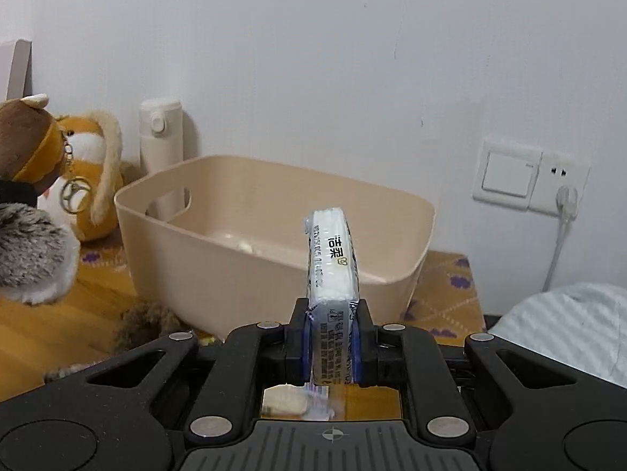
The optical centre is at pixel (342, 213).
Relative to the camera, what is the 3D location of the white tissue packet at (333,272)? Give three values in inches along the axes x right, y down, z forward.
Answer: (0.0, 0.7, 5.0)
